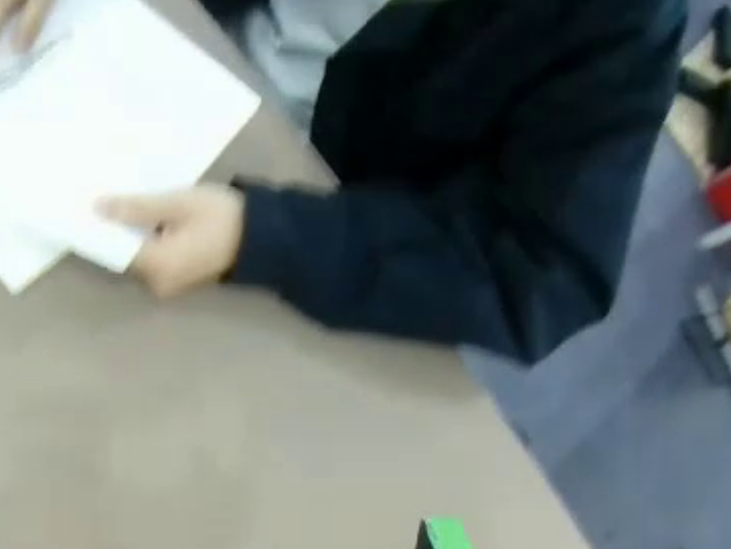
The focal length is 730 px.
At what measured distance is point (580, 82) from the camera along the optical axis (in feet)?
1.649

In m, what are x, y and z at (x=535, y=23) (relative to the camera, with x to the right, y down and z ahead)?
(0.126, -0.183, 0.510)

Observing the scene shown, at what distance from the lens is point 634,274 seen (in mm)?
1855

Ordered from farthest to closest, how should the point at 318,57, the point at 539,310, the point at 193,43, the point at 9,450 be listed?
the point at 318,57 > the point at 193,43 > the point at 539,310 > the point at 9,450

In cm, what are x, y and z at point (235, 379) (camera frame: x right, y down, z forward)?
(-9.2, 7.4, 51.5)

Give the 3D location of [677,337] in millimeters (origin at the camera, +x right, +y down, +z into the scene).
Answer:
(836, 146, 1855)

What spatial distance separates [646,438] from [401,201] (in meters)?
1.440

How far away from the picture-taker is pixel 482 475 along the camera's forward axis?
22.22 inches

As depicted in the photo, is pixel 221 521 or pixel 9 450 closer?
pixel 9 450

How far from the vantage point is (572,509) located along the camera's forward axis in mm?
1587

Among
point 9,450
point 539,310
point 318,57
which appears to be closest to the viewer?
point 9,450

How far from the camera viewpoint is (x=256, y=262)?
0.498 m

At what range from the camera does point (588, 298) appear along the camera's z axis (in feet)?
1.814

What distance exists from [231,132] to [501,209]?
214 millimetres

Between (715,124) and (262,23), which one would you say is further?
(715,124)

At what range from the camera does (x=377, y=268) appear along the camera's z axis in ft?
1.672

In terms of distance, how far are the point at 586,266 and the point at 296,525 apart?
0.283 meters

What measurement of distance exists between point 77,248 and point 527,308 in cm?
31.9

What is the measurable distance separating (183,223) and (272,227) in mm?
60

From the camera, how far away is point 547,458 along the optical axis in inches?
63.02

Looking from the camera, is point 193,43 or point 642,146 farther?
point 193,43

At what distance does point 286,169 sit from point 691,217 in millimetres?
1747

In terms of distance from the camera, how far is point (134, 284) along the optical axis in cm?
50.8
